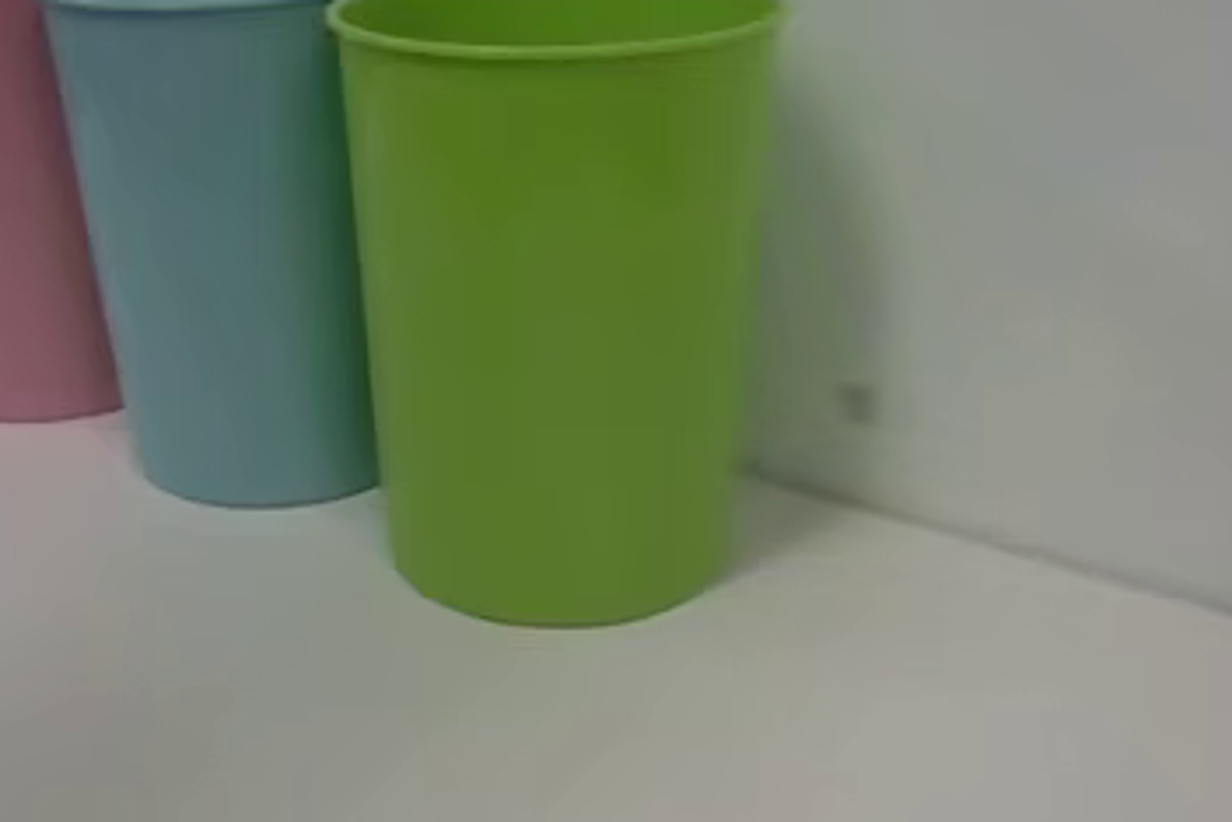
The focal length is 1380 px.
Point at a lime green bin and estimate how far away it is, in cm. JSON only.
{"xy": [551, 229], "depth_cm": 46.3}
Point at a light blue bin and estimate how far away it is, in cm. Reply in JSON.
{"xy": [208, 134], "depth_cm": 54.0}
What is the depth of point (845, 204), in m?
0.56
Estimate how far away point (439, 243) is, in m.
0.48
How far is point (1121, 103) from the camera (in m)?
0.49
